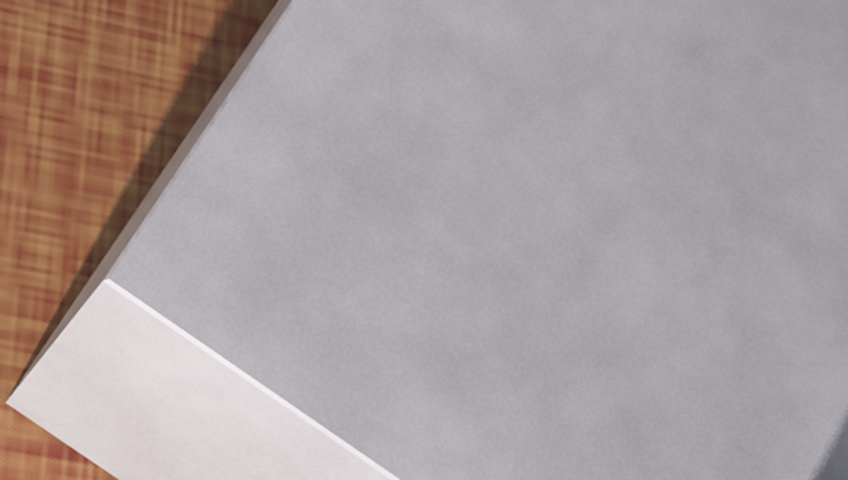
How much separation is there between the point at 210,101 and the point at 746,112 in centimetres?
13.9

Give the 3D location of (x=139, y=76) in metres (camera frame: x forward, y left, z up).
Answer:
(0.653, 0.074, 0.043)

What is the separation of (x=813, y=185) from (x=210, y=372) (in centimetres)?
17.2

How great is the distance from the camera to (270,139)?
0.57 m

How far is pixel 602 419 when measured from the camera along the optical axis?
0.57 m

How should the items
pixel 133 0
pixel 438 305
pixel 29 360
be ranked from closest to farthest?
1. pixel 438 305
2. pixel 29 360
3. pixel 133 0

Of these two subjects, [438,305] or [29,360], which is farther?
[29,360]

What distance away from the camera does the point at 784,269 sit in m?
0.61

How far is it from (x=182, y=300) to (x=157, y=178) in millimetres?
106

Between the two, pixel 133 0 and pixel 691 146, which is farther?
pixel 133 0

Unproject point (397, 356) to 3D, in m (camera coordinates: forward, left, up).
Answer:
(0.559, 0.006, -0.026)

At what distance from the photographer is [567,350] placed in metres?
0.58

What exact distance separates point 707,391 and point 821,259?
54 mm

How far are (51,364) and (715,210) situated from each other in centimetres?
16.5

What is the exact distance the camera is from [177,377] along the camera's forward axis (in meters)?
0.55

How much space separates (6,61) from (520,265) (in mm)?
149

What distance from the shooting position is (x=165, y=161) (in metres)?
0.65

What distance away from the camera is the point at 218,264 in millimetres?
550

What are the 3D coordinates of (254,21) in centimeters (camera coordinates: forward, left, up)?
(67.5, 4.6, 5.9)

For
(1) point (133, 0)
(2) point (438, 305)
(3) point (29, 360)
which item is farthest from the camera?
(1) point (133, 0)

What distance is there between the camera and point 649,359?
58.8 centimetres

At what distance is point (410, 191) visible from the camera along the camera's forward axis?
22.78 inches

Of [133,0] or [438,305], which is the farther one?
[133,0]
